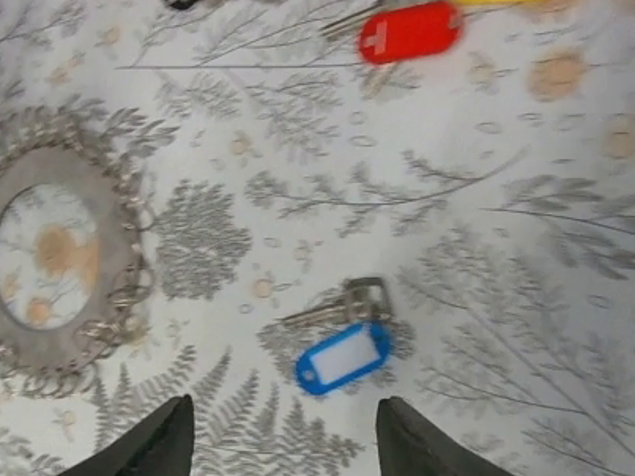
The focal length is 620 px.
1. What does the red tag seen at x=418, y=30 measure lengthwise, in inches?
1.8 inches
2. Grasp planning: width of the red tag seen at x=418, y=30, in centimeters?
2.0 centimeters
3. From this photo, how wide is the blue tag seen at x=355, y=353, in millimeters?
22 millimeters
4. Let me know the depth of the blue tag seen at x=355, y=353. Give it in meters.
0.280 meters
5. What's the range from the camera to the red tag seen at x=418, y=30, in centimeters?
25.9 centimeters
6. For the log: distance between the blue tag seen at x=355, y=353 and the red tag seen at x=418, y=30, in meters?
0.141 meters
